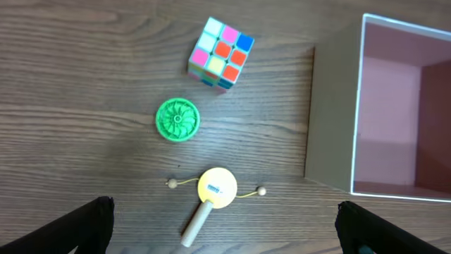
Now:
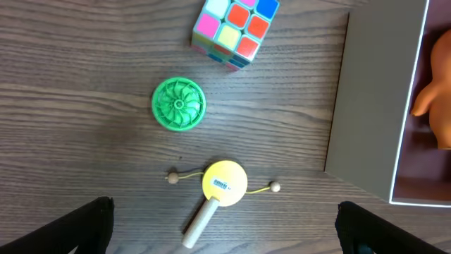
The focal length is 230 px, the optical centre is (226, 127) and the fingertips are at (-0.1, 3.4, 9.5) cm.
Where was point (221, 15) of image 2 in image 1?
[210, 49]
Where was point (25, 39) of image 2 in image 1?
[56, 71]
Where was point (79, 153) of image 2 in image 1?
[93, 163]
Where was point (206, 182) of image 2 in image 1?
[201, 186]
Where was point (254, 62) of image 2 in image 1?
[238, 85]
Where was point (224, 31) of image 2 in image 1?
[212, 61]
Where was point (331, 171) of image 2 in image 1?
[309, 175]
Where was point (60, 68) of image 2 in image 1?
[82, 93]
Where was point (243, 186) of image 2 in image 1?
[233, 190]
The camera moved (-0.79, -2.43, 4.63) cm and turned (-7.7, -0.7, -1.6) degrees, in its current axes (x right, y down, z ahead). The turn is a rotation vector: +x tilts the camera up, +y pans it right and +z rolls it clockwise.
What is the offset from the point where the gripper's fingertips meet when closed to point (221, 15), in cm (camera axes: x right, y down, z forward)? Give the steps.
In image 1: (210, 49)
Lens distortion: small
Corrected for the turn = (210, 49) rotated by (7.7, 0.7, 1.6) degrees = (215, 12)
Parallax in x = 215 - 221 = -6 px, too small to triangulate
Depth: about 18.3 cm
Right of the camera = (x - centre x) * depth / focal length = (221 - 226) * 18.3 / 230 = -0.4 cm
Down from the camera = (y - centre y) * depth / focal length = (15 - 127) * 18.3 / 230 = -8.9 cm
From the fingertips = (right, down, depth) - fingertips = (-0.4, -8.9, 18.3) - (-0.1, 3.4, 9.5) = (-0.3, -12.3, 8.8) cm
Would the fingertips close on that exact spot? no
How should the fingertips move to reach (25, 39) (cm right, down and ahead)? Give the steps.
In image 1: (56, 71)
Lens distortion: small
Corrected for the turn = (56, 71) rotated by (7.7, 0.7, 1.6) degrees = (55, 33)
Parallax in x = 55 - 25 = 30 px
Pixels from centre = 55 - 226 = -171 px
Depth = (focal length * move right - pixels from centre * move ahead) / parallax = (230 * (-0.79) - (-171) * 4.63) / 30 = (-181.7 - (-791.73)) / 30 = 610.03 / 30 = 20.3 cm
Right of the camera: about -18.0 cm
Down from the camera: about -7.9 cm
From the fingertips = (right, down, depth) - fingertips = (-18.0, -7.9, 20.3) - (-0.1, 3.4, 9.5) = (-17.9, -11.3, 10.8) cm
Would the fingertips close on that exact spot? no
